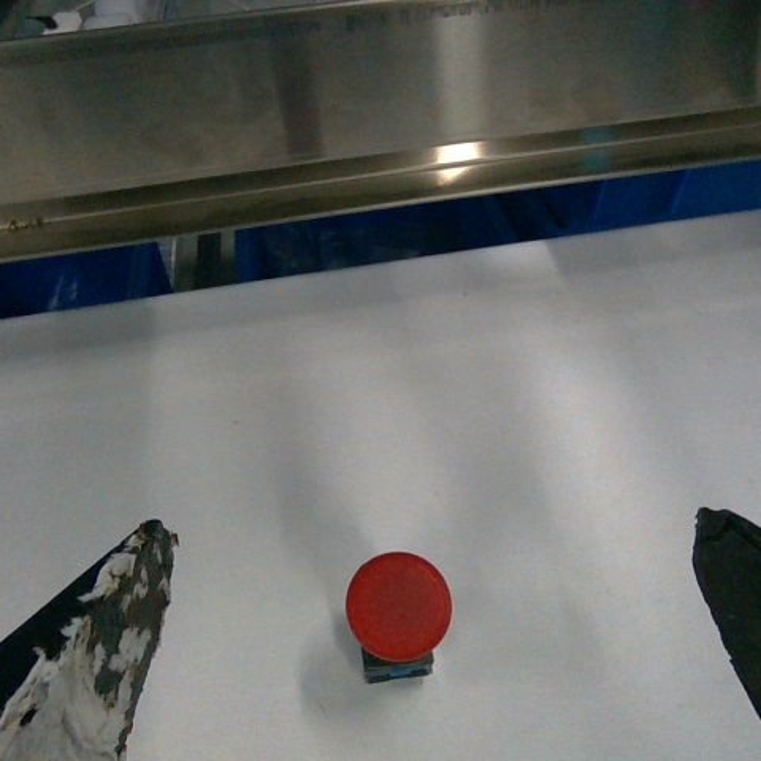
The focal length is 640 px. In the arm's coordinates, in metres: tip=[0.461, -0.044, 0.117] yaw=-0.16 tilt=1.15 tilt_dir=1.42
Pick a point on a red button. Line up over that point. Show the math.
Red button: at (397, 608)
Spot straight below the gripper: (426, 727)
Gap right in the picture: about -0.009 m
Gap up in the picture: about 0.029 m
Picture right, in the arm's axes = (cos(yaw), sin(yaw)) = (cos(-0.16), sin(-0.16)) = (0.987, -0.159)
Picture up, in the arm's axes = (-sin(yaw), cos(yaw)) = (0.159, 0.987)
Move = gap right * picture right + gap up * picture up = -0.009 * (0.987, -0.159) + 0.029 * (0.159, 0.987) = (-0.004, 0.030) m
New position = tip + move = (0.461, -0.044) + (-0.004, 0.030) = (0.457, -0.014) m
Length of the move = sqrt((-0.004)^2 + 0.030^2) = 0.030 m
Lined up before the move (within 0.02 m)? 0.030 >= 0.02, so no
